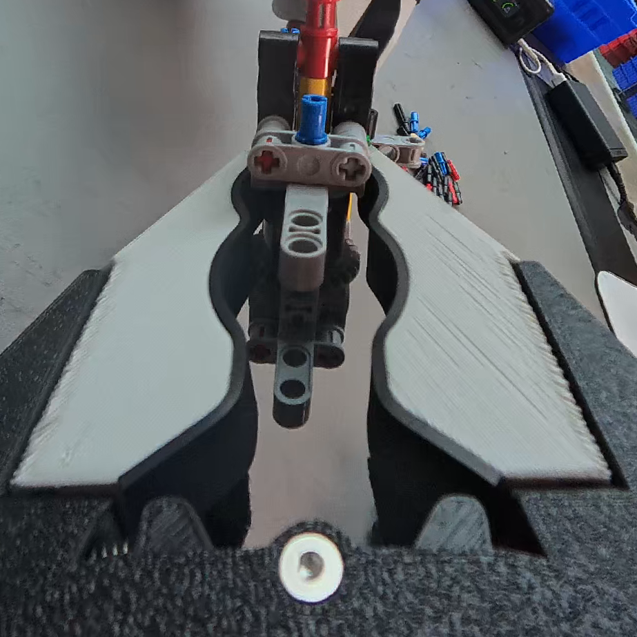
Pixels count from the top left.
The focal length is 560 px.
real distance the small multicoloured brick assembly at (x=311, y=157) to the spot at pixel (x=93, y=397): 57 millimeters
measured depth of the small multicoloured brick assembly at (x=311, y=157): 103 millimeters
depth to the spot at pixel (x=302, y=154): 102 millimeters
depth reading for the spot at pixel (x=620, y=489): 67 millimeters
